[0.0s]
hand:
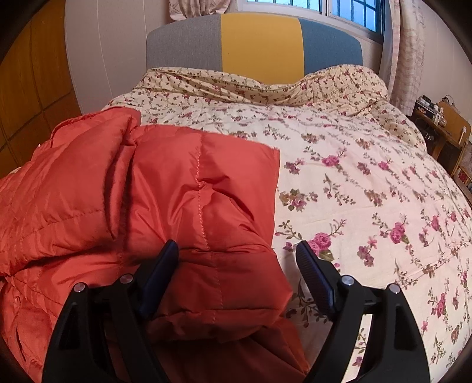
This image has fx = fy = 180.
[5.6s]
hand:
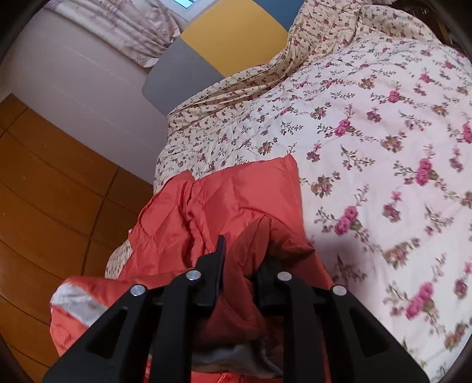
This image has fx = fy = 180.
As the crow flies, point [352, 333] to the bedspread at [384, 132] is 21 cm.
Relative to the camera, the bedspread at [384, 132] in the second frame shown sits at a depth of 15 cm.
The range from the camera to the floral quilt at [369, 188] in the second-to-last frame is 17 cm.
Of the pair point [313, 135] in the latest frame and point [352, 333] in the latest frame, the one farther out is point [313, 135] in the latest frame.
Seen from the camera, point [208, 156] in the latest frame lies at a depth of 55 cm.
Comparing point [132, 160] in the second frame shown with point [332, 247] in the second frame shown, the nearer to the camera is point [332, 247] in the second frame shown.
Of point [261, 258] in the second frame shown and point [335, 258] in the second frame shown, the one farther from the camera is point [335, 258] in the second frame shown.
